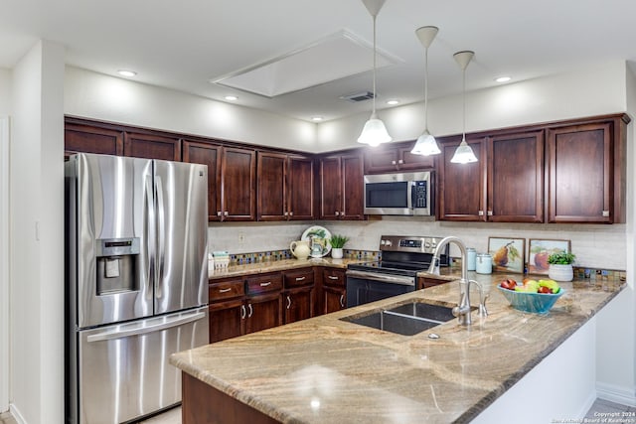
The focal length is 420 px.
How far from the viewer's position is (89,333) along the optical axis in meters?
2.69

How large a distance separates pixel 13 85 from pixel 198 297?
2126 mm

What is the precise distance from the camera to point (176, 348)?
3145 millimetres

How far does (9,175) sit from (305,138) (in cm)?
296

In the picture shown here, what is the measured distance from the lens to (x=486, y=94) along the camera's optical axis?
3.78 m

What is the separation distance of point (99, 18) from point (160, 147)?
1.36m

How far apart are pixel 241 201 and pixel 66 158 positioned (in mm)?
1618

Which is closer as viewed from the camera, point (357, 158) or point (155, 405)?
point (155, 405)

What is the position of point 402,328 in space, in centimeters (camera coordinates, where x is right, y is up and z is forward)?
(48, -66, 238)

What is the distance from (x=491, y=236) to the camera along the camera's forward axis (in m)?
3.91

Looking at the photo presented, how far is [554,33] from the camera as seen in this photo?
2576 millimetres

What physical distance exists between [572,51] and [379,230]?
2580 mm

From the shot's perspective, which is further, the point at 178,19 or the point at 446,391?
the point at 178,19

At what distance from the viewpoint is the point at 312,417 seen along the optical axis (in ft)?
3.85

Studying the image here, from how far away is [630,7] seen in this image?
224 centimetres

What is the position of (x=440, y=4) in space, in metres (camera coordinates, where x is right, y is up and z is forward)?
(0.65, 1.10, 2.22)

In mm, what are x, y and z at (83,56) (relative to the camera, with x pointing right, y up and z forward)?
(-1648, 1099, 2951)

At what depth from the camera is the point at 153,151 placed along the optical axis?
3584 mm

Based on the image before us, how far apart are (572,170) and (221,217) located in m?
3.03

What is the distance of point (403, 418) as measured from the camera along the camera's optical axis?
1155 mm

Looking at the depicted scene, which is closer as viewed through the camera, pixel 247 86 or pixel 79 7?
pixel 79 7

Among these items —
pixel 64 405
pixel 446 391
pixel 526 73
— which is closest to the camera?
pixel 446 391

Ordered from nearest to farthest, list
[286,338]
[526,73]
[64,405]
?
[286,338]
[64,405]
[526,73]
